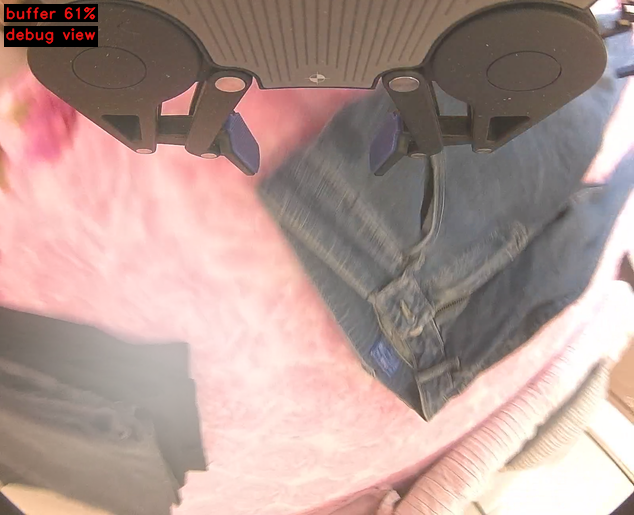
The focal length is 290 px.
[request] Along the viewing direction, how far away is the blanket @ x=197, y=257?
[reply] roughly 19.9 cm
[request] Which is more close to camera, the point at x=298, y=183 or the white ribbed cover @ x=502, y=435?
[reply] the point at x=298, y=183
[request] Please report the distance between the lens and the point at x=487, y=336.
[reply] roughly 27.8 cm
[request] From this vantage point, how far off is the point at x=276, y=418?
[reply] roughly 28.5 cm
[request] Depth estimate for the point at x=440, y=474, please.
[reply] roughly 45.9 cm
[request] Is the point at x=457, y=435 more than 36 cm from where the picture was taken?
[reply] yep
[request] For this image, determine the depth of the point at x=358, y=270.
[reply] roughly 21.9 cm
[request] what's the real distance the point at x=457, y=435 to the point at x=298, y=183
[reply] roughly 61.8 cm
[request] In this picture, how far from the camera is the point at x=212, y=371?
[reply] roughly 23.3 cm
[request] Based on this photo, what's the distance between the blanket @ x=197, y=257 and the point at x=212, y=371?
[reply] roughly 11.0 cm
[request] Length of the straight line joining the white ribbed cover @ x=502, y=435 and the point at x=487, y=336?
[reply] roughly 43.6 cm
